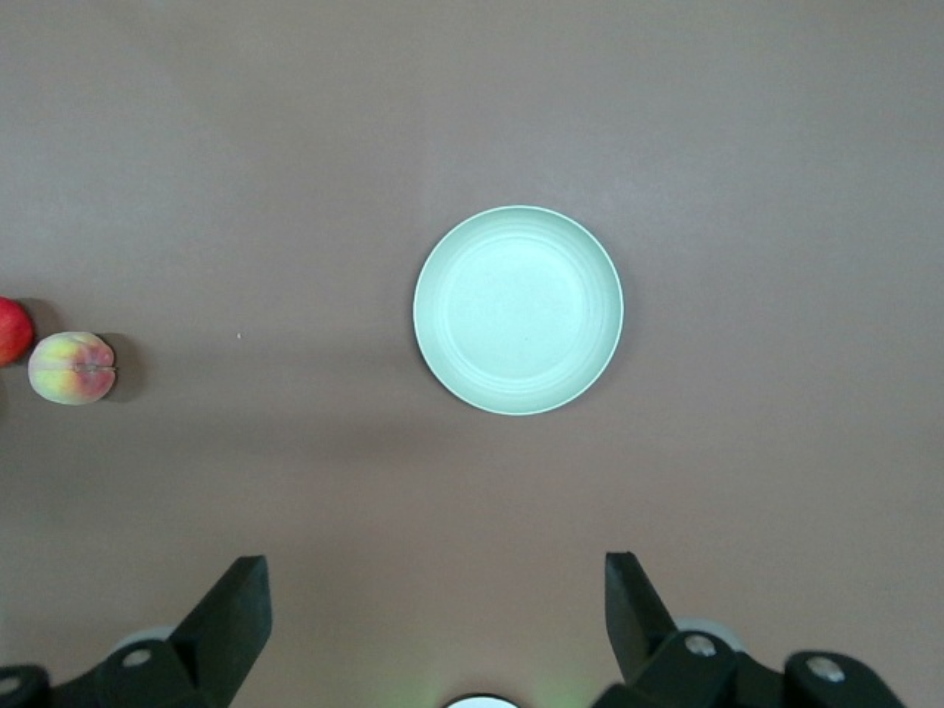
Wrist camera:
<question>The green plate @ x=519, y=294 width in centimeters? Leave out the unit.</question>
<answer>22.3</answer>
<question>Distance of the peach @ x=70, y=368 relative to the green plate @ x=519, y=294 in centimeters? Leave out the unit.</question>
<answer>47.6</answer>
